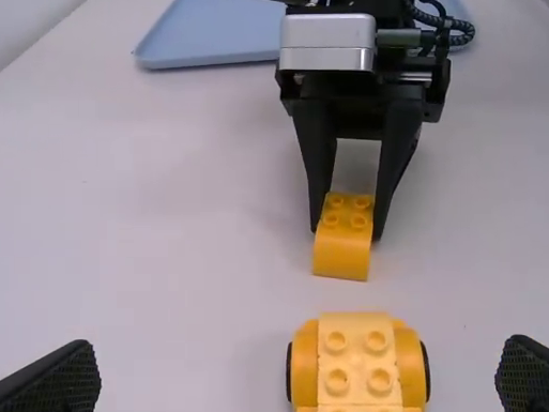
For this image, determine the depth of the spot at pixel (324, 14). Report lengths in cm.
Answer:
Roughly 17.9 cm.
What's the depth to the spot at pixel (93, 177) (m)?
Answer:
Close to 0.343 m.
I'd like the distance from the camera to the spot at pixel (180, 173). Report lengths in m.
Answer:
Roughly 0.333 m from the viewpoint.
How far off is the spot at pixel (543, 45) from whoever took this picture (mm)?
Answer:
That's 416 mm.
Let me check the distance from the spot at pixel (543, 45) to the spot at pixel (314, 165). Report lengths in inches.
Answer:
They're about 13.4 in apart.
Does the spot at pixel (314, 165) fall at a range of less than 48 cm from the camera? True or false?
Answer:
true
